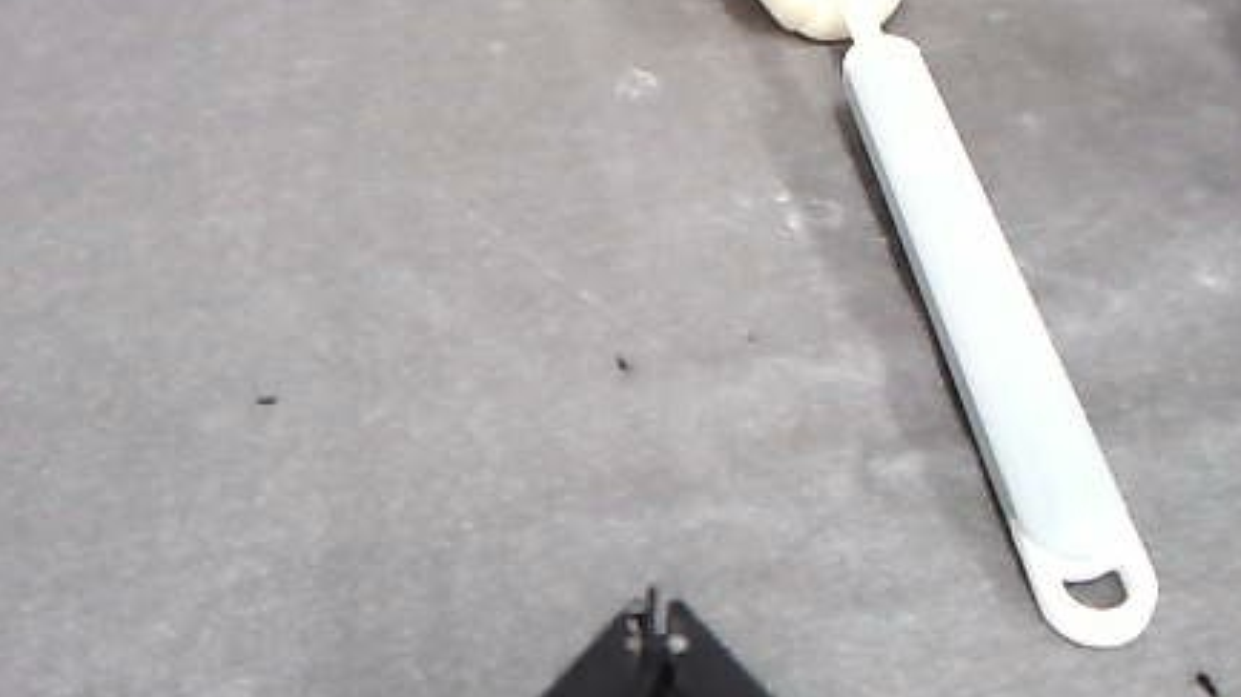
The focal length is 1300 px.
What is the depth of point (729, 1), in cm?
38.0
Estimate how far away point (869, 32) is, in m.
0.33
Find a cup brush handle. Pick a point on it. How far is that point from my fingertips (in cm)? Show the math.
Where the fingertips would meet: at (665, 696), depth ≈ 12.3 cm
Cup brush handle: at (1056, 489), depth ≈ 22.5 cm
Forward = object depth - fingertip depth = 22.5 - 12.3 = 10.2 cm
Right of the fingertips ≈ 6.8 cm
Down from the fingertips ≈ -1.1 cm
Distance = √(forward² + right² + down²) = √(10.2² + 6.8² + (-1.1)²) = 12.3 cm
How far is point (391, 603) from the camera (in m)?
0.23
